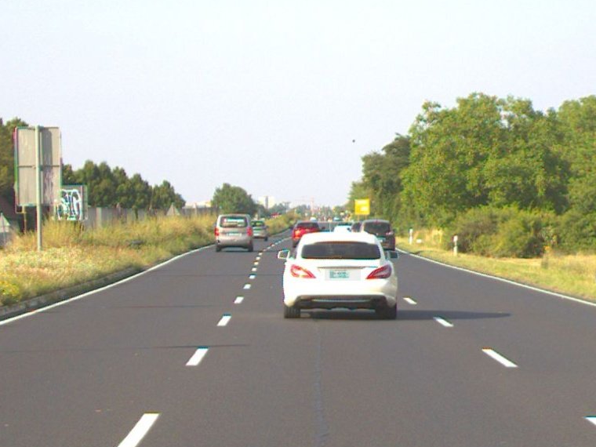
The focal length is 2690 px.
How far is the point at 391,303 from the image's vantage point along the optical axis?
4275 cm

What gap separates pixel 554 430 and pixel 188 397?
4.70 metres

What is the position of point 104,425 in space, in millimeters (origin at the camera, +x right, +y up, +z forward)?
(-1464, -1518, 20378)

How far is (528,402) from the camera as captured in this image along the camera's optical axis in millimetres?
23364

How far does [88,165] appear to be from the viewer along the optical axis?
78.4m

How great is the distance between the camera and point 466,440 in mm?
19219

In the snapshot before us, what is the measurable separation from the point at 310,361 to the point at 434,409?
732 centimetres

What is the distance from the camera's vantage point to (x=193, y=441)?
18971 mm

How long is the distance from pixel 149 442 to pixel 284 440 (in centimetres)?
98

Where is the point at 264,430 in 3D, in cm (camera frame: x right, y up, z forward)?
(-25, -152, 1987)

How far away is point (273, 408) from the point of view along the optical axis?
73.8 feet

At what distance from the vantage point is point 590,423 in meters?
20.9

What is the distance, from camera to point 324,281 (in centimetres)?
4257

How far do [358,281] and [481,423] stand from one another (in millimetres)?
21639

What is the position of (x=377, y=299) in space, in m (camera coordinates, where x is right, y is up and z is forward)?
(1.27, -1.20, 42.65)

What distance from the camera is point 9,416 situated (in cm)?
2140
